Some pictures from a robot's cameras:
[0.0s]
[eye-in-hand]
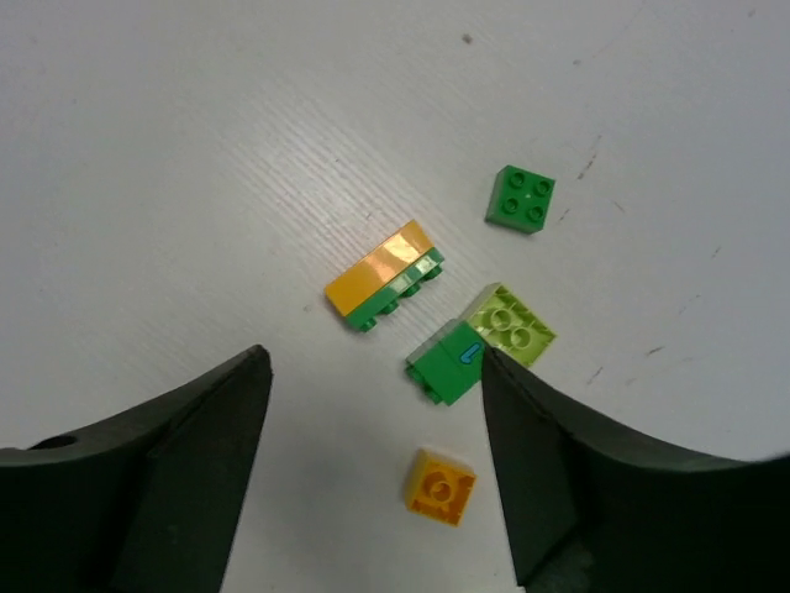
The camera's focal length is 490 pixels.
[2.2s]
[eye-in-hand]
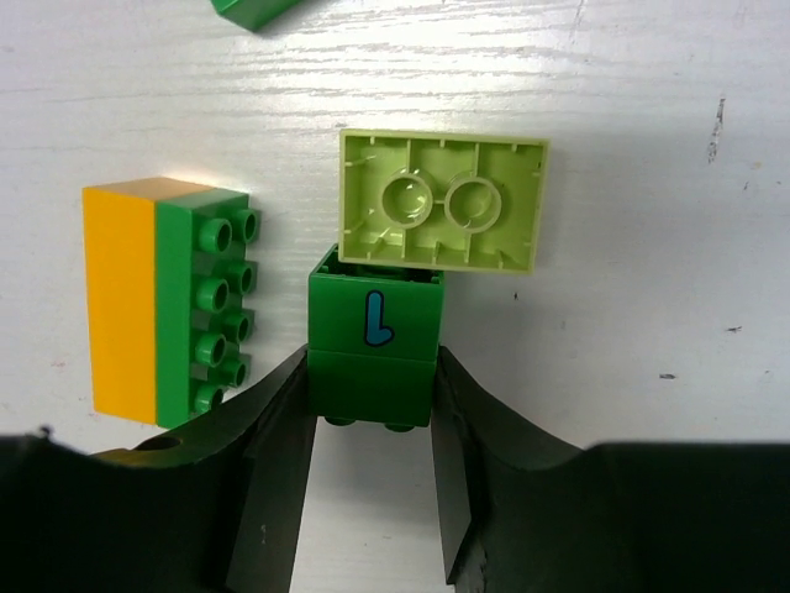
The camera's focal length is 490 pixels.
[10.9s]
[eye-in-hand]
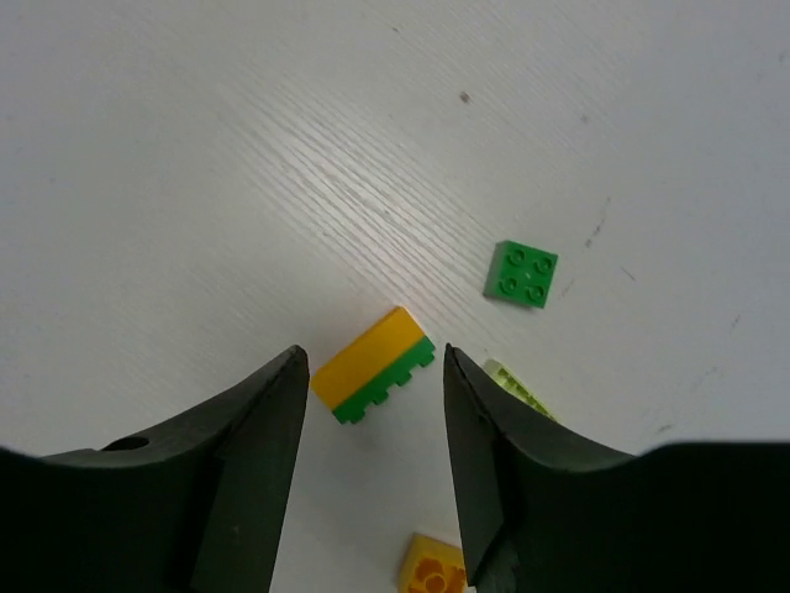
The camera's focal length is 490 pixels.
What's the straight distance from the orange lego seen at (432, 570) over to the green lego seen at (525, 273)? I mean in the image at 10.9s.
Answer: 17.3 centimetres.
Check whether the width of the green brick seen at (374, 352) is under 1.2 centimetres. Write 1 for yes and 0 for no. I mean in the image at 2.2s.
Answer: 0
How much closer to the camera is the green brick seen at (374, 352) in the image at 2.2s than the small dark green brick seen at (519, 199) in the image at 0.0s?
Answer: 16.8 centimetres.
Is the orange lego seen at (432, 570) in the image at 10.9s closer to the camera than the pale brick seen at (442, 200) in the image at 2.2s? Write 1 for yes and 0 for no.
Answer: 0
